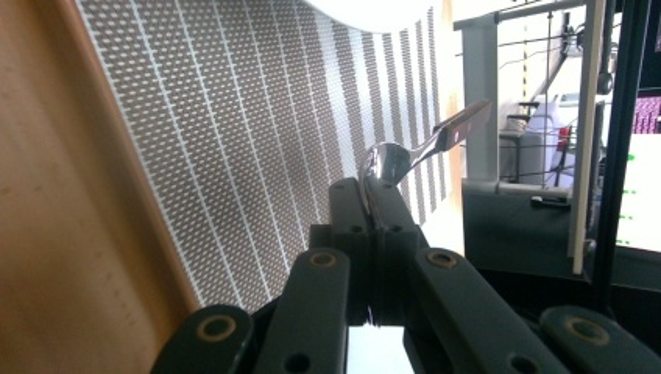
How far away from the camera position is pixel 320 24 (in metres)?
0.146

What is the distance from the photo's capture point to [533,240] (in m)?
2.236

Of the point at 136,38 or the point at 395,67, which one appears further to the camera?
the point at 395,67

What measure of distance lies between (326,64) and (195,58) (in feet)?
0.218

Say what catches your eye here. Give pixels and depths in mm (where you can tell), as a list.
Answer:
- spoon (401, 156)
- placemat (234, 141): 117 mm

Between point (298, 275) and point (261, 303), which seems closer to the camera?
point (298, 275)

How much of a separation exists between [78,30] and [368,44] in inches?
5.34

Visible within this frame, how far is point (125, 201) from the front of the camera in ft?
0.282

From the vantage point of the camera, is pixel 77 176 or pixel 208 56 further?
pixel 208 56

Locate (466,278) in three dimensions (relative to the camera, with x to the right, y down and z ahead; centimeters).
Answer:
(2.7, 1.8, 6.6)

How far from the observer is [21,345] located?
74 millimetres

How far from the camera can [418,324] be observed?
7.3 cm

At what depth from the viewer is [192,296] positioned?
108 millimetres

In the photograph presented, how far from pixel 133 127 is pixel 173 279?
4.6cm

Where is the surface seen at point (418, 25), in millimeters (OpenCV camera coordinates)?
(60, -108, 227)

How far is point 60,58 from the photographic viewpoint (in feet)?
0.237

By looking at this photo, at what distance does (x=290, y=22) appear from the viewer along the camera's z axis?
0.433 ft
